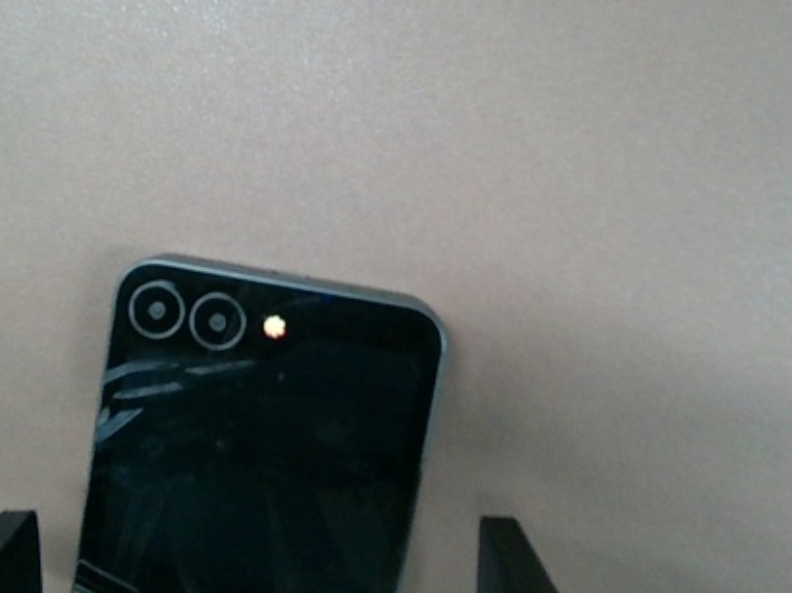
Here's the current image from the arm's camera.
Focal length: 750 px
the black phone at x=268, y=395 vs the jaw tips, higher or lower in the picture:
higher
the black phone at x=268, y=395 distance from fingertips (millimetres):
31
